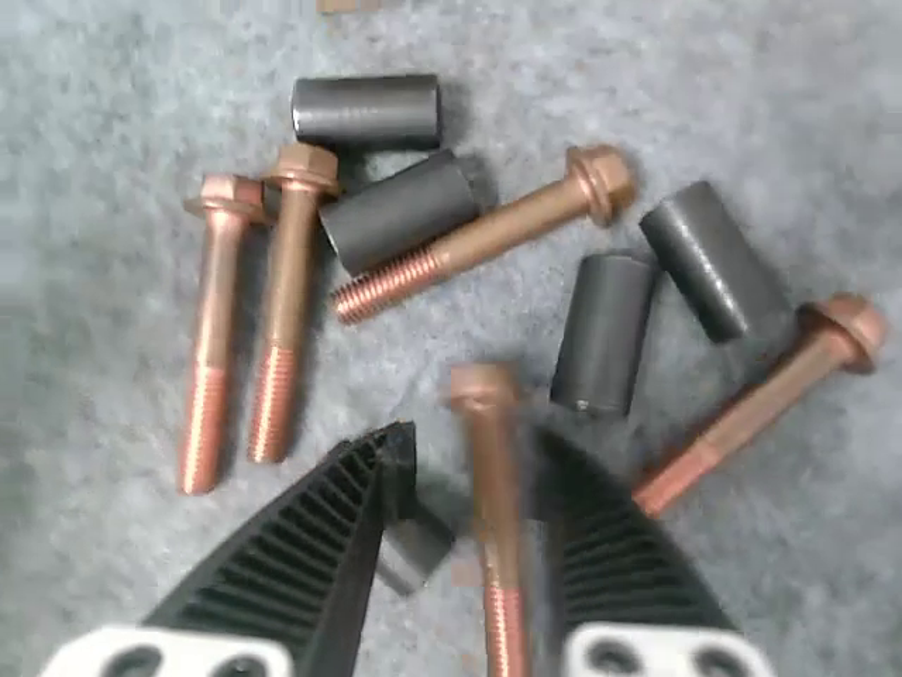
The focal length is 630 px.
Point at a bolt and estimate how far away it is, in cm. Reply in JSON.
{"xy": [596, 189], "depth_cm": 14.5}
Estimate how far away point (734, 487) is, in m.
0.150
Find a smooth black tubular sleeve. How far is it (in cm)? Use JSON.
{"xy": [371, 113], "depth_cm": 14.8}
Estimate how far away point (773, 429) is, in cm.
15.1
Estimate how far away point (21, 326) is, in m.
0.162
